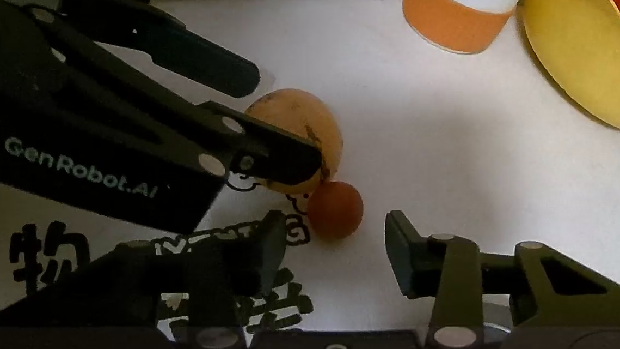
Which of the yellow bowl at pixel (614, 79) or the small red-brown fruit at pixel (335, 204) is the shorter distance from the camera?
The small red-brown fruit.
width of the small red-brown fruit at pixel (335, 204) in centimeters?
2.4 cm.
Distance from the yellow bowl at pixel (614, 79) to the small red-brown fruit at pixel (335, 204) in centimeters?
21.2 cm.
